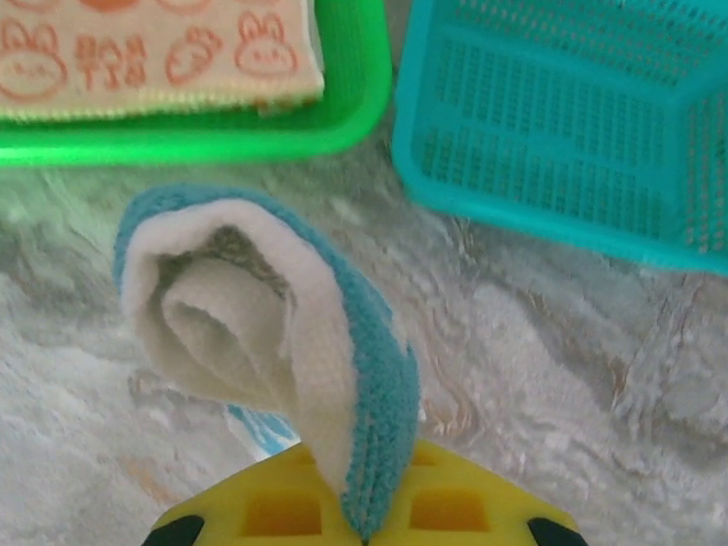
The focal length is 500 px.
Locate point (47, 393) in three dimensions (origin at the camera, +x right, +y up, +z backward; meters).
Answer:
(-0.233, -0.089, -0.360)

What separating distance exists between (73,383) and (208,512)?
36.3 cm

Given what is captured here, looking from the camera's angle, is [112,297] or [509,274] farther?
[509,274]

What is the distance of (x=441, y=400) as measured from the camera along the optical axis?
0.421 metres

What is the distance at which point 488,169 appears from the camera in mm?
477

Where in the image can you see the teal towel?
[281, 341]

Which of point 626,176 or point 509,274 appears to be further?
point 626,176

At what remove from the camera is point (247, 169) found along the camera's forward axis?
0.429m

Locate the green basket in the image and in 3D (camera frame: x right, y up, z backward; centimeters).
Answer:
(199, 138), at (-10.8, 8.8, -32.5)

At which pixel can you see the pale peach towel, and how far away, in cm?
(135, 36), 38.7 cm

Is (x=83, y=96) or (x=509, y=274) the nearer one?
(x=83, y=96)

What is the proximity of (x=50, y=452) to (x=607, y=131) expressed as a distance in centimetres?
57.2

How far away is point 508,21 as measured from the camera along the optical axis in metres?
0.489

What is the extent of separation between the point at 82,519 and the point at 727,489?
549 millimetres

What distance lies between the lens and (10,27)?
0.366 meters

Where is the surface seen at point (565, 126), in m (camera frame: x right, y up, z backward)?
(0.204, 0.148, -0.507)

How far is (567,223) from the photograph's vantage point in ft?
1.198

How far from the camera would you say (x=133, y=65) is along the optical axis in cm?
38.1

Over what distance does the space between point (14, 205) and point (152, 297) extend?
39.1 centimetres

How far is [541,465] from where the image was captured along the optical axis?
0.427 m

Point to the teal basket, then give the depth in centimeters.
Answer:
[555,112], 50.6 centimeters
